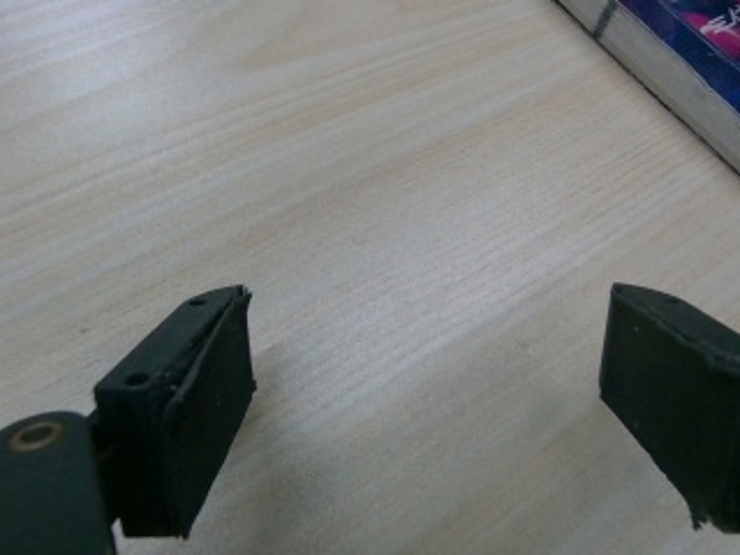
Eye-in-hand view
Question: Compute the norm of the vector from the point at 324,292 to the point at 169,47.
A: 2.4 inches
B: 3.8 inches
Answer: B

Question: How far would I have to move to get from the point at 216,105 to the point at 306,172 in a straight line?
A: 1.4 inches
B: 0.8 inches
C: 0.5 inches
D: 0.3 inches
Answer: A

Question: Measure the point at 348,47 to the point at 535,338, straight line.
A: 2.9 inches
B: 1.4 inches
C: 4.2 inches
D: 2.0 inches
Answer: C

Question: What depth would a depth sensor at the camera report for the point at 306,172?
A: 5.4 inches
B: 3.8 inches
Answer: A

